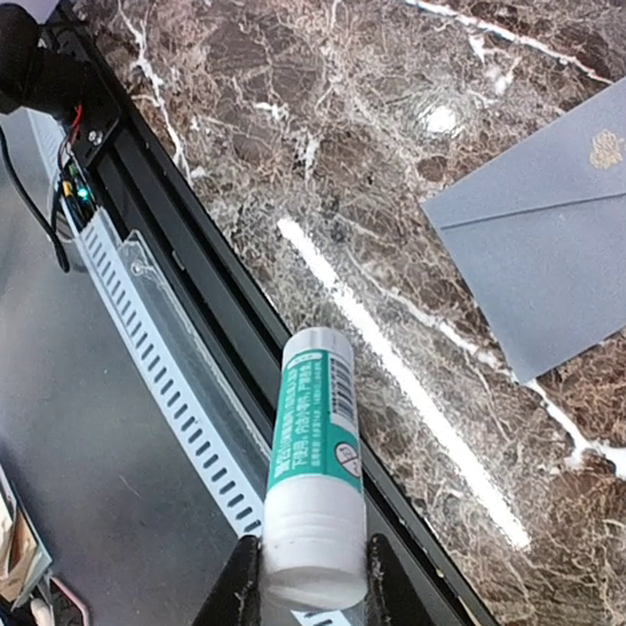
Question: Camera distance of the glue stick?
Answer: Approximately 10.2 centimetres.

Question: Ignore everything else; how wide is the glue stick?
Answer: Best guess: 2.2 centimetres.

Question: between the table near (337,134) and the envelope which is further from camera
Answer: The table is the more distant one.

